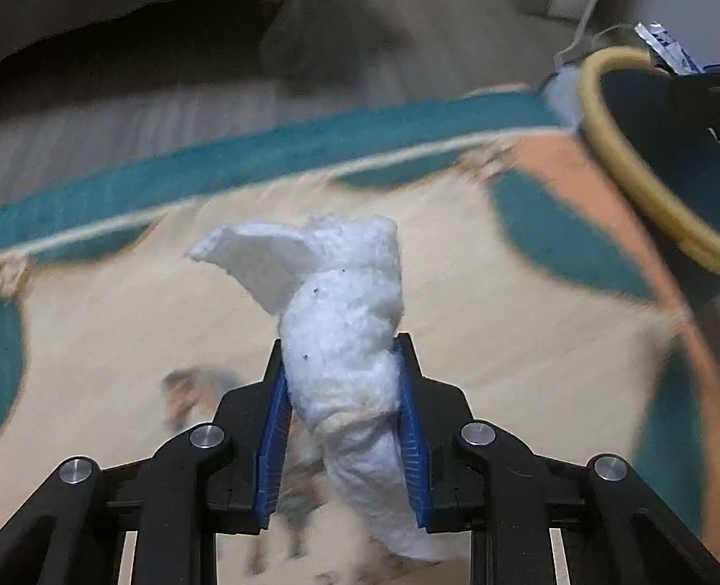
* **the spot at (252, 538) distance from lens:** 18 centimetres
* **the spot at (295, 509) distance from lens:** 19 centimetres
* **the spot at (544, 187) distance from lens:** 27 centimetres
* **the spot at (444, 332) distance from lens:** 23 centimetres
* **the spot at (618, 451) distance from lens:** 19 centimetres
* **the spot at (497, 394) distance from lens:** 21 centimetres
